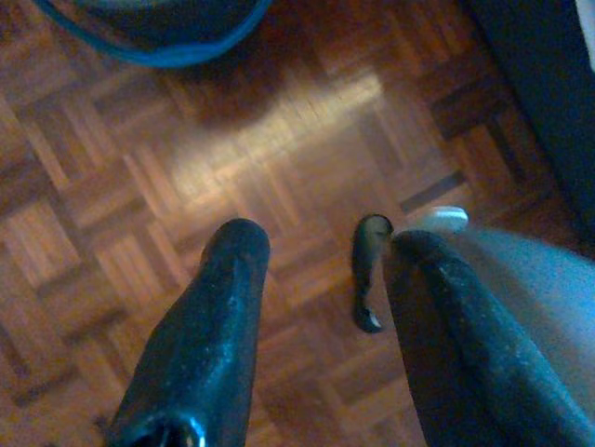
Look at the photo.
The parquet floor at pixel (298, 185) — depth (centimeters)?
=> 61 centimeters
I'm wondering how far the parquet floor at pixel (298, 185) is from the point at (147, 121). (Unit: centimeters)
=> 26 centimeters
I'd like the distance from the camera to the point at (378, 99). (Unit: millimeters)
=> 600 millimeters
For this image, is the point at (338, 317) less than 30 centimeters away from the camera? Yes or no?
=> no
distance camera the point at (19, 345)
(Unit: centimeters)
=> 63 centimeters
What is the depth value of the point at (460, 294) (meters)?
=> 0.07 meters
